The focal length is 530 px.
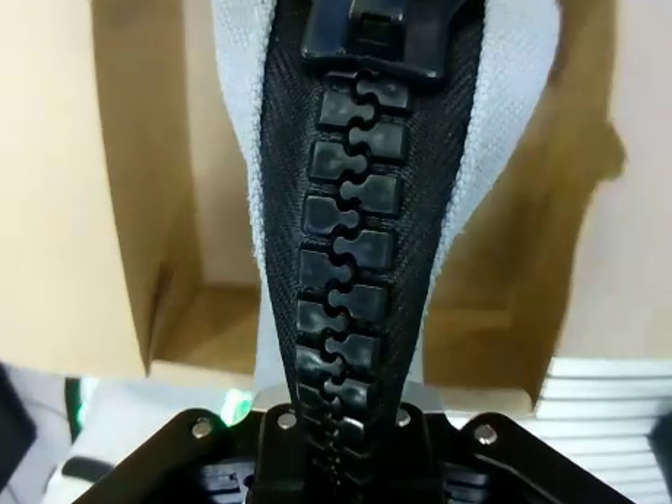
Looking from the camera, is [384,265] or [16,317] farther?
[16,317]

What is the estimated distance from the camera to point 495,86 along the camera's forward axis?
0.079 meters

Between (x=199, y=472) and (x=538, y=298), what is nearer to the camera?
(x=199, y=472)

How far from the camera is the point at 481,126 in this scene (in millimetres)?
80

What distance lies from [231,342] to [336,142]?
0.642 ft

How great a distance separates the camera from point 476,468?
0.096 metres

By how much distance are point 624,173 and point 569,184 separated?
7.0cm

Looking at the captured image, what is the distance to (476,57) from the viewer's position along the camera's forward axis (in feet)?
0.252

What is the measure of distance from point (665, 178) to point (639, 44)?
0.076 meters

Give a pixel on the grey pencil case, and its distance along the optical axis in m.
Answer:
[361,228], 0.079 m

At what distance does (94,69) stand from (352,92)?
136 mm

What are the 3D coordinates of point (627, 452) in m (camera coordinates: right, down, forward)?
(0.347, 0.242, 0.539)

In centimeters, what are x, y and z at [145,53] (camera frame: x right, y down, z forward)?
(-7.9, -8.2, 20.1)

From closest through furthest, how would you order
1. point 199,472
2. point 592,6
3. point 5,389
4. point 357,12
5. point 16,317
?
point 357,12, point 199,472, point 592,6, point 16,317, point 5,389

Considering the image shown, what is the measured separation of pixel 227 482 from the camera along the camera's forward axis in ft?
0.323

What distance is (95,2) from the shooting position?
0.159 m

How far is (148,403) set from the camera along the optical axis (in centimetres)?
43.6

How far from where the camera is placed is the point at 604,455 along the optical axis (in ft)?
1.777
